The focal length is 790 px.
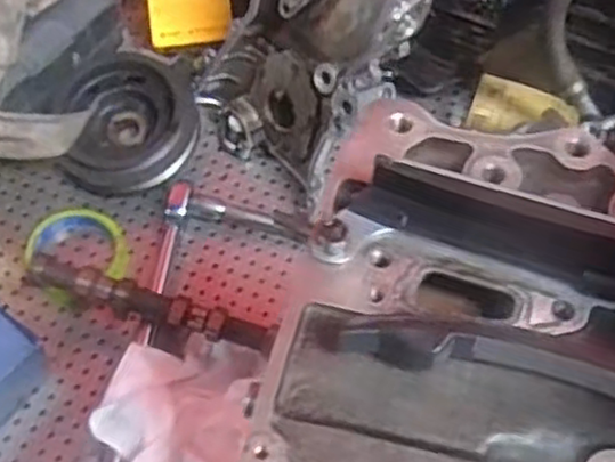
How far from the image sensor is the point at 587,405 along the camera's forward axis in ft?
0.90

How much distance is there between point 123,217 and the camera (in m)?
0.80

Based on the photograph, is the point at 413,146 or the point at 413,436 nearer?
the point at 413,436

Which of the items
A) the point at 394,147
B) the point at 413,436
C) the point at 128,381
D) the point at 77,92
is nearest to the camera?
the point at 413,436

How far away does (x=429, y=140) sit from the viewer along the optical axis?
34.0 cm

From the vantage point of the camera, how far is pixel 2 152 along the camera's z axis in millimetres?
760

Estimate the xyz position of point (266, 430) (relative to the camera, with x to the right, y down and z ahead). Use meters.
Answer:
(-0.014, 0.068, 0.266)

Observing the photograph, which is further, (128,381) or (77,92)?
(77,92)

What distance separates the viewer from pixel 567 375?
0.874 feet

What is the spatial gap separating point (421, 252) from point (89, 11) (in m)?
0.61

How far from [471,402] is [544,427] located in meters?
0.03

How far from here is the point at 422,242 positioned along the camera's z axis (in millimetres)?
308

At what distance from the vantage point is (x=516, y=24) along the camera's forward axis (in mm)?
763

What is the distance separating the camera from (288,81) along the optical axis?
2.521ft

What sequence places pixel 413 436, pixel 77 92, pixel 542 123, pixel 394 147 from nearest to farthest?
pixel 413 436, pixel 394 147, pixel 542 123, pixel 77 92

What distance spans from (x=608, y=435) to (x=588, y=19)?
22.24 inches

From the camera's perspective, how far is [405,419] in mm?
273

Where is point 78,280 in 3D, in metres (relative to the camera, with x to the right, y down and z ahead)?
(-0.194, 0.042, 0.673)

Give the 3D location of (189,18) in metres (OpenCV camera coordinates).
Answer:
(-0.121, -0.218, 0.842)

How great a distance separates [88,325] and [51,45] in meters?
0.27

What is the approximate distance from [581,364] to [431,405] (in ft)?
0.17

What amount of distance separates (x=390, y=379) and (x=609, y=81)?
1.943ft
